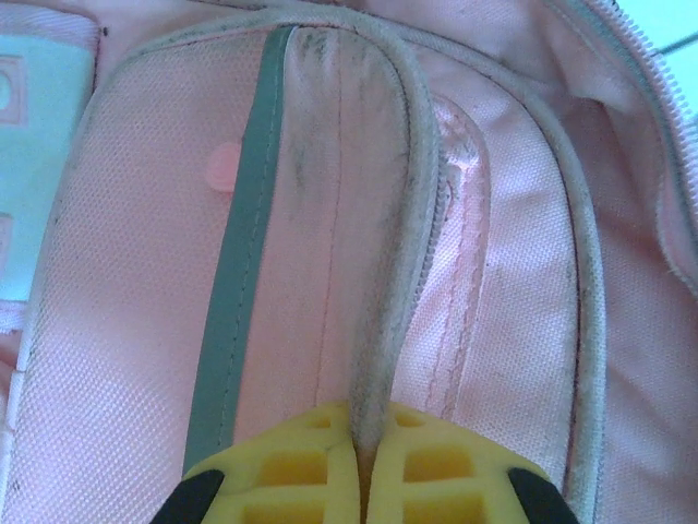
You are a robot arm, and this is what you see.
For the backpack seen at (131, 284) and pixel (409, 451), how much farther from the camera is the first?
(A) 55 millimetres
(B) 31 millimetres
(A)
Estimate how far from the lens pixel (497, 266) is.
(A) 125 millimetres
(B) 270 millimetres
(A)
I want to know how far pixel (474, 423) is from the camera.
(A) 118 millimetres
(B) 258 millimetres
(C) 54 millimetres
(A)
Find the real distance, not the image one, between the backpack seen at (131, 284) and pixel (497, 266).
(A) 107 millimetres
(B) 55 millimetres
(A)
